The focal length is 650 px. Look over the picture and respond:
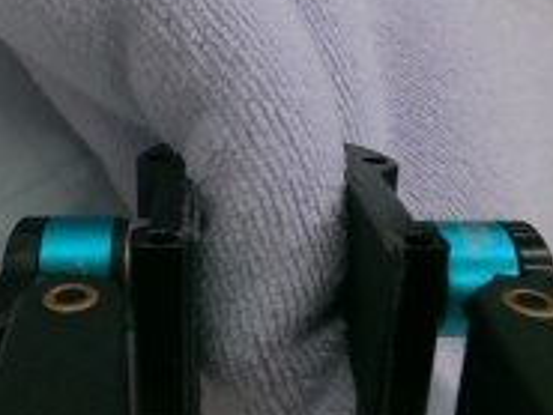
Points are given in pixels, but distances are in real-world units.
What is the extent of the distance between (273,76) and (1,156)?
5.2 cm

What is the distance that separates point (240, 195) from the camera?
0.267 feet

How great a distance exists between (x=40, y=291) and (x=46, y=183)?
0.04 m

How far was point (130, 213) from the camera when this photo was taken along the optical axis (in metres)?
0.10

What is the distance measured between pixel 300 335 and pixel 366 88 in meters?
0.05

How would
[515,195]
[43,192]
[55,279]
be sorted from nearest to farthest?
[55,279]
[43,192]
[515,195]

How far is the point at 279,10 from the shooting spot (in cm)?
8.6

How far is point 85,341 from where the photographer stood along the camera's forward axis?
6.1 centimetres

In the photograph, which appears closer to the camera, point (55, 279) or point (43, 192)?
point (55, 279)

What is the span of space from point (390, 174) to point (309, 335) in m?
0.03

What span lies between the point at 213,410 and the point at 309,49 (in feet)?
0.16

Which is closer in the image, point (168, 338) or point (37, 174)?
point (168, 338)

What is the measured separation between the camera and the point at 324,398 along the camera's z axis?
0.09 metres

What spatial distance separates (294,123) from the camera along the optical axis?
83 millimetres

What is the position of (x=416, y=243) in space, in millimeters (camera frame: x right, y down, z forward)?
(15, 4, 75)

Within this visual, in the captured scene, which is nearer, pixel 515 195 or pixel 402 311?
pixel 402 311

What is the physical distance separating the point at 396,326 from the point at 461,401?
0.01 m

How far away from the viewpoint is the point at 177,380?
76mm

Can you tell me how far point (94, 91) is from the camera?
8.7 centimetres

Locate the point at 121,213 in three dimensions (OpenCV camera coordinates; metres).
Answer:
(-0.025, 0.001, 0.102)

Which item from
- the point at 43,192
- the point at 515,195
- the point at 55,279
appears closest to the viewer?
the point at 55,279

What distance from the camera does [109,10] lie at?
0.257 feet

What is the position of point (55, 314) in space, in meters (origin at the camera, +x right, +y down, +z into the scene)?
(-0.022, 0.011, 0.064)
